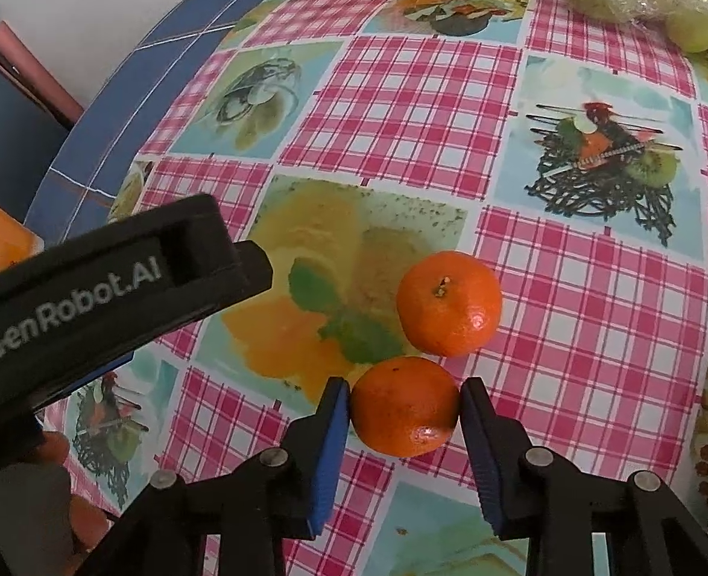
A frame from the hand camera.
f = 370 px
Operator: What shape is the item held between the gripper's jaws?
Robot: It is round, like a slightly flattened ball.
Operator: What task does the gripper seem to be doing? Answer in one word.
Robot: Grasping
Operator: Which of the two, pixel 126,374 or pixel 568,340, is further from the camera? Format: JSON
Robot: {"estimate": "pixel 126,374"}
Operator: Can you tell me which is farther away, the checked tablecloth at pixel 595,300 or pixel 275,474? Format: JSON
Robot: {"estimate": "checked tablecloth at pixel 595,300"}
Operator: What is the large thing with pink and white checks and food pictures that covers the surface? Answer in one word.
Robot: Tablecloth
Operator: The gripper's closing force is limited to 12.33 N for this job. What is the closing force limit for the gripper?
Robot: 12.33 N
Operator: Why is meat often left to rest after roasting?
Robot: Resting lets the juices settle so the meat stays moist when it is cut.
